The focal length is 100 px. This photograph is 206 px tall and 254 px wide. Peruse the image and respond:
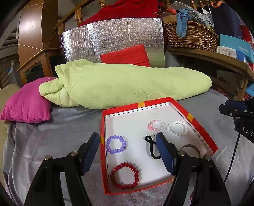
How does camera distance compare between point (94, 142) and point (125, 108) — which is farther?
point (125, 108)

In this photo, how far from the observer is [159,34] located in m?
0.69

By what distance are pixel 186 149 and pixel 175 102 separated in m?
0.19

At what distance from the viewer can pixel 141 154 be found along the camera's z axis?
0.21 metres

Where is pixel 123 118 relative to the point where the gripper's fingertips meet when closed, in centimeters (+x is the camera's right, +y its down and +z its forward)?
(-1.0, -0.3, 19.6)

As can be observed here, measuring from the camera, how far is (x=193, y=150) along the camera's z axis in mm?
182

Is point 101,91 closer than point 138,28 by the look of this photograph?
Yes

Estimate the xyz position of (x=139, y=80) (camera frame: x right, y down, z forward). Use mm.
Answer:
(46, -102, 343)

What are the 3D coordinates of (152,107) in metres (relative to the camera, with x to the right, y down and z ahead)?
(0.098, -0.008, 0.356)

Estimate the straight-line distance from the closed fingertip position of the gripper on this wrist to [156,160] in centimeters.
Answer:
12.2

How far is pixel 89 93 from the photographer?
0.33 m

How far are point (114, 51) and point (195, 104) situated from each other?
773 mm

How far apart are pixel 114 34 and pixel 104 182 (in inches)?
38.50

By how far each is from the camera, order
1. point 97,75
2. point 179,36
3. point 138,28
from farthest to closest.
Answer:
point 138,28, point 179,36, point 97,75

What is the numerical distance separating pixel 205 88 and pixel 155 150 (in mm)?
424

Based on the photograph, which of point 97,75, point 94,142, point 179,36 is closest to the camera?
point 94,142

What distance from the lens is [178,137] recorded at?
22.7 cm

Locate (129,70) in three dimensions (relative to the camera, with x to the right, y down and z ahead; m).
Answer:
(0.012, -0.149, 0.352)

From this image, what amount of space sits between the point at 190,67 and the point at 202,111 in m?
0.84

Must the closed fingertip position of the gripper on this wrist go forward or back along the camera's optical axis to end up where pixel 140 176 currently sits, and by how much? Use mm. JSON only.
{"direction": "forward", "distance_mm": 35}

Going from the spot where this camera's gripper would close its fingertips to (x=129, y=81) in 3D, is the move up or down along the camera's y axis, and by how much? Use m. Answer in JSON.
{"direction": "up", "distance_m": 0.131}

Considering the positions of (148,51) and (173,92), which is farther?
(148,51)

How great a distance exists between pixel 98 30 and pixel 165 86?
2.590 ft

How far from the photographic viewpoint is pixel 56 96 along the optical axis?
0.33 m

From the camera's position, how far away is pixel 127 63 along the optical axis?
76.6 cm

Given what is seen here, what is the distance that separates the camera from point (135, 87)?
34.5 cm

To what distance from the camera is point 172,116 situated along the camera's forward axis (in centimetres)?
30.1
